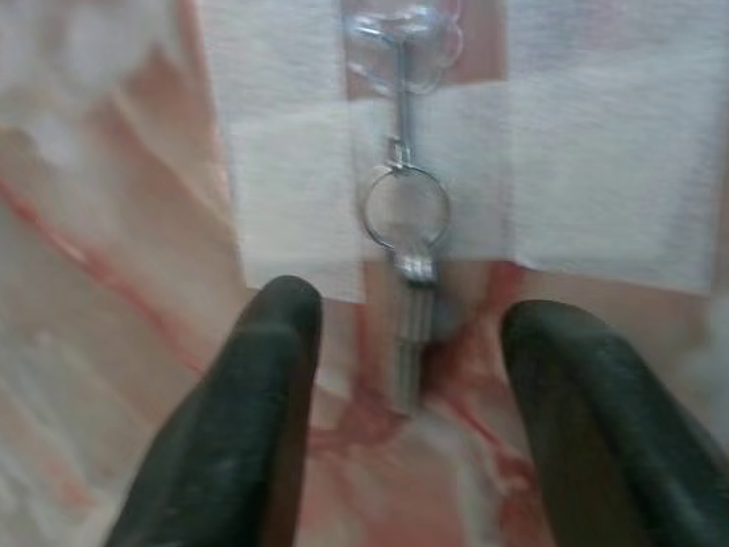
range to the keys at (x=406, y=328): 11.1 cm
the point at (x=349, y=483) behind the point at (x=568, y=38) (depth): 5.0 cm
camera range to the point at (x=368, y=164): 10.5 cm
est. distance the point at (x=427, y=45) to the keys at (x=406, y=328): 5.4 cm
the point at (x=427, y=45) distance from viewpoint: 9.2 cm
